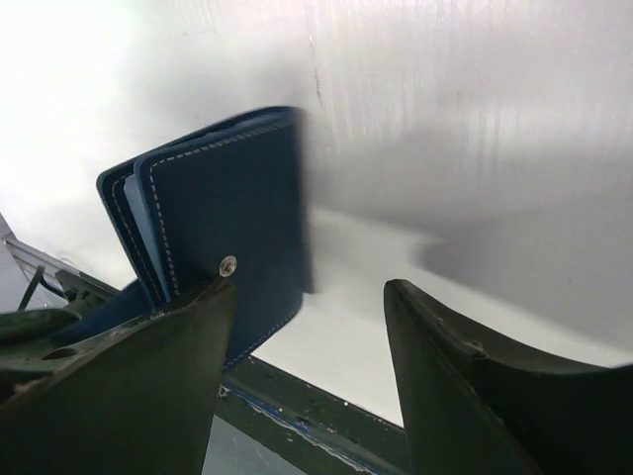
Q1. What's the distance from my viewpoint to the surface at (287, 279)? No need to be exact.
A1. 7 inches

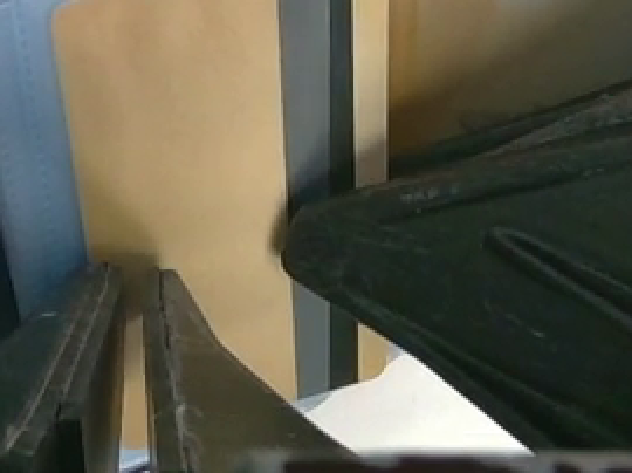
Q2. What's the distance from my viewpoint to the surface at (43, 12)? No need to be exact.
A2. 5 inches

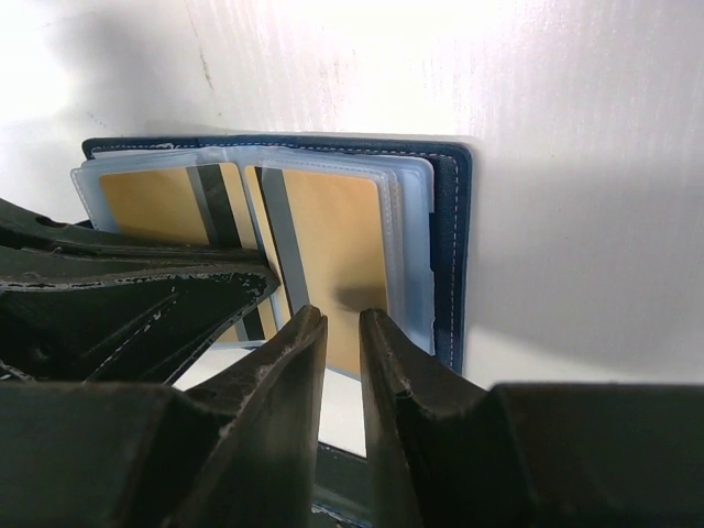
Q3. What's the distance from my viewpoint to the surface at (611, 201)? No need to be exact.
A3. 4 inches

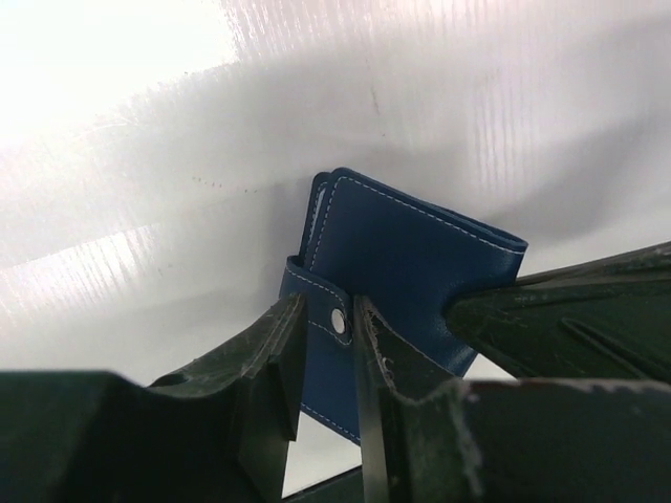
Q4. What's the distance from my viewpoint to the surface at (105, 183)? No need to be exact.
A4. 6 inches

